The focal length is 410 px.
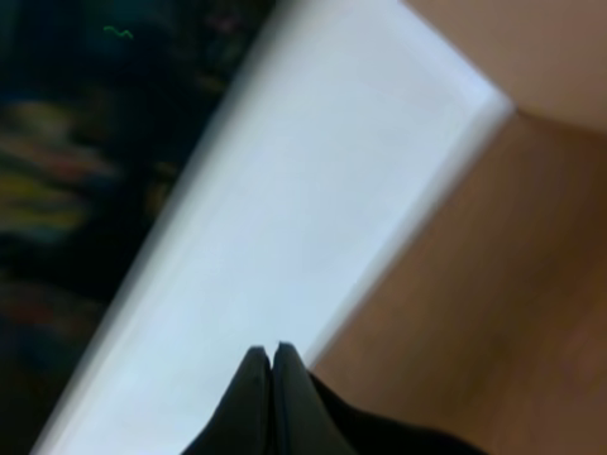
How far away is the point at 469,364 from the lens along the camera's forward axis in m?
0.573

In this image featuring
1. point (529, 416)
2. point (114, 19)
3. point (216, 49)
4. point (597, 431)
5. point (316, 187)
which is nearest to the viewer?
point (597, 431)

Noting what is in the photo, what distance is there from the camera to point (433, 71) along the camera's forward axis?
0.656 meters

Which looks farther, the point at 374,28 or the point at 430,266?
the point at 430,266

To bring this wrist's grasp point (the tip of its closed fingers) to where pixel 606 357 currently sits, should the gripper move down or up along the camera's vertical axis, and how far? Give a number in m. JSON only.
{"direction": "down", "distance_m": 0.104}

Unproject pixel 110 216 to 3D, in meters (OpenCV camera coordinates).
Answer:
(-1.009, -0.056, 2.068)

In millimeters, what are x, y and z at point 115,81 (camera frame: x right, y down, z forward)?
(-1043, -811, 2189)

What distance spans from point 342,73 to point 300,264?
1.058 ft

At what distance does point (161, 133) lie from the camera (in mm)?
2067

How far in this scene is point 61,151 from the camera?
89.37 inches

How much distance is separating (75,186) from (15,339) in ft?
2.907

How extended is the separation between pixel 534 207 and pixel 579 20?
0.252m

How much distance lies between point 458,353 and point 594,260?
8.07 inches

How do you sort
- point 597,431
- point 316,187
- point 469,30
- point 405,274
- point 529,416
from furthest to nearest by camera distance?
point 405,274
point 316,187
point 469,30
point 529,416
point 597,431

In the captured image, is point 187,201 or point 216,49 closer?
point 187,201

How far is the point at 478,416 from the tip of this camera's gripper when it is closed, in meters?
0.537

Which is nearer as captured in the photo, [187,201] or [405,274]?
[187,201]

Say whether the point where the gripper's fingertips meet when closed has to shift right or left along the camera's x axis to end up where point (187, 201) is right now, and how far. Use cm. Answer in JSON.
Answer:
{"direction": "left", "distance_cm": 17.4}

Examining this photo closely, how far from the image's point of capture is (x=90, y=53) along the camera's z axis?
6.964ft

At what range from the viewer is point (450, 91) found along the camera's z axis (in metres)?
0.681

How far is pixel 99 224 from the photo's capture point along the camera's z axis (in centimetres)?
206.4

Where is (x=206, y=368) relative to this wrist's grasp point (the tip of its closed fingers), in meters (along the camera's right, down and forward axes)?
(-0.175, 0.231, 0.666)

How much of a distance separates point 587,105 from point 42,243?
94.17 inches

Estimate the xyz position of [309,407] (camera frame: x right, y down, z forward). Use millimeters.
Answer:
(1, 29, 65)

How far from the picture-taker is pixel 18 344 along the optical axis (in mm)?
1693

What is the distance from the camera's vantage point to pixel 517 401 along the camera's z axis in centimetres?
50.8

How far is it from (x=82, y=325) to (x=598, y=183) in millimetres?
2015
